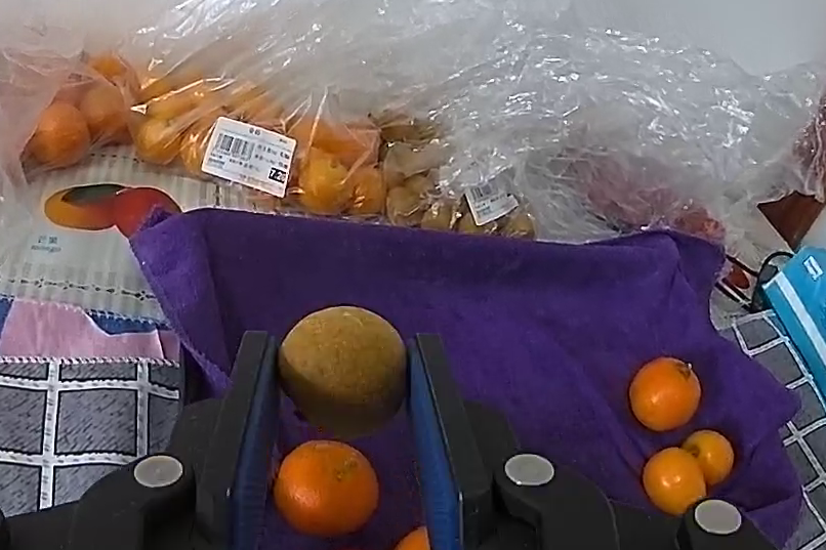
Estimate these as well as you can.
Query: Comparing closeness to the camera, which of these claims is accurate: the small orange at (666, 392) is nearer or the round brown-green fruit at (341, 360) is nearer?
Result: The round brown-green fruit is nearer.
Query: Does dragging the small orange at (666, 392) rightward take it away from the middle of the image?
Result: Yes.
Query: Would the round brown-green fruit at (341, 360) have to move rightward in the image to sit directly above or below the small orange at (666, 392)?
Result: Yes.
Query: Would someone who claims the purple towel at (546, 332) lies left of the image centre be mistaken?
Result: Yes.
